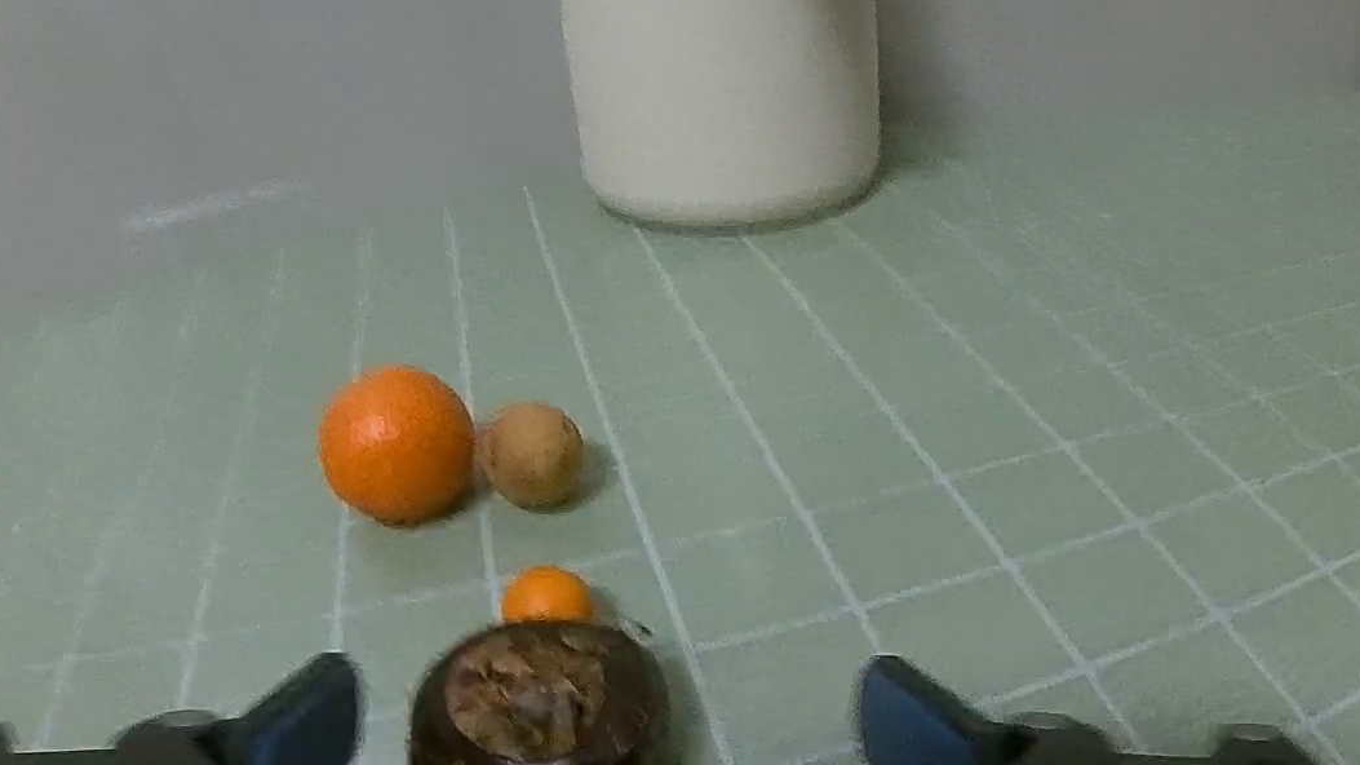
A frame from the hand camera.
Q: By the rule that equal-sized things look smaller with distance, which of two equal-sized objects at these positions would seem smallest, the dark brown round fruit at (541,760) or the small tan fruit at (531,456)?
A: The small tan fruit
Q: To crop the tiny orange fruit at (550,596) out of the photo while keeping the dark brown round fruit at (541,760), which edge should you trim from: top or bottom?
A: Top
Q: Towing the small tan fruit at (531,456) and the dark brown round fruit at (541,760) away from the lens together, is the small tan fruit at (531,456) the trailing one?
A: No
